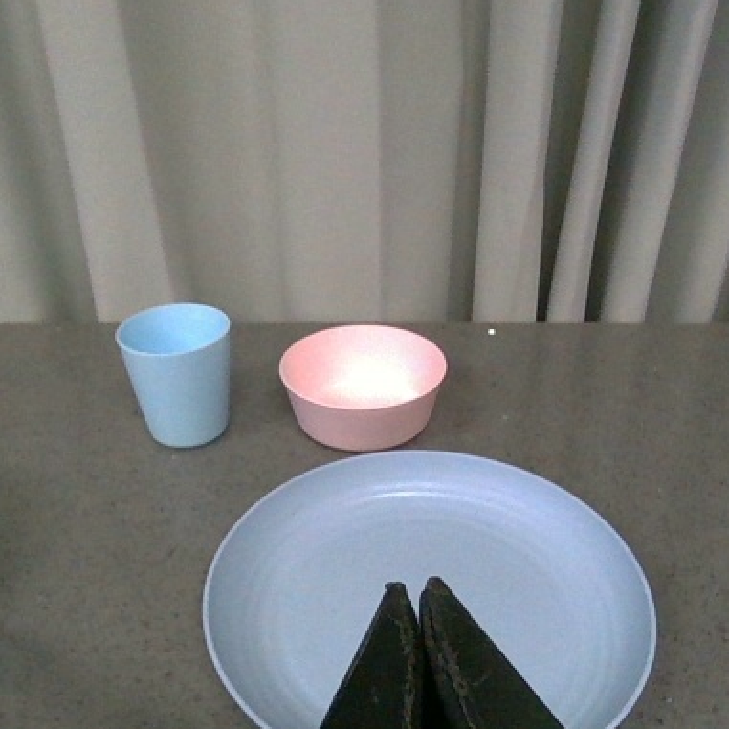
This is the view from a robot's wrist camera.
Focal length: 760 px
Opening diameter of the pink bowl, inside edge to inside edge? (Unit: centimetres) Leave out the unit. 11.0
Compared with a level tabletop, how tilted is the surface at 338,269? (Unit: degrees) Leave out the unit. 84
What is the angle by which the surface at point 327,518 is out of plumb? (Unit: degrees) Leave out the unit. 62
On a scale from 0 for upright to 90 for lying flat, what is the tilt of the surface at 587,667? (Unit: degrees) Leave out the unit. 76
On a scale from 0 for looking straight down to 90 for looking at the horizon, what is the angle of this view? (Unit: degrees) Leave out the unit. 62
